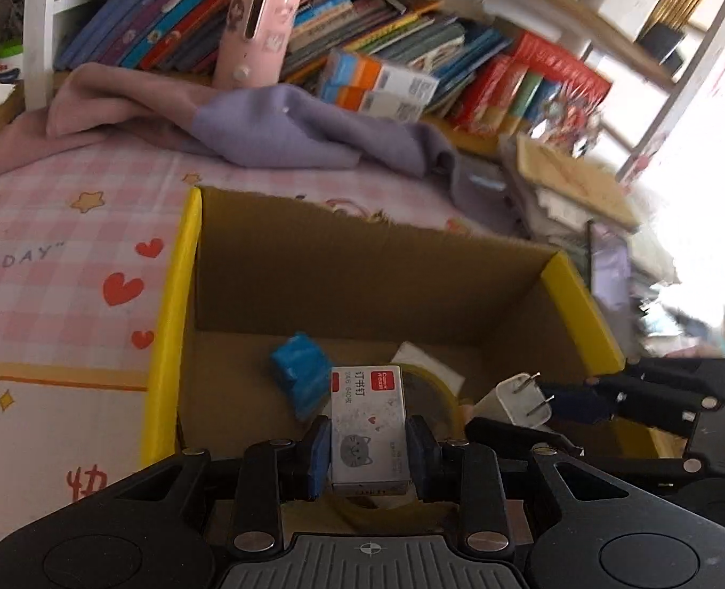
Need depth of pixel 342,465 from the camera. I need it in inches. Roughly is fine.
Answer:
5 inches
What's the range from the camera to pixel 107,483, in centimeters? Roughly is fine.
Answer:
17 centimeters
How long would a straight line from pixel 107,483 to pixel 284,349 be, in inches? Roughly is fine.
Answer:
5 inches
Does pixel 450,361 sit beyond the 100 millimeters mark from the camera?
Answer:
Yes
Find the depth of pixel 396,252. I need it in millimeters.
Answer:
232 millimeters
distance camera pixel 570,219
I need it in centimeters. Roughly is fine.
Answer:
42 centimeters
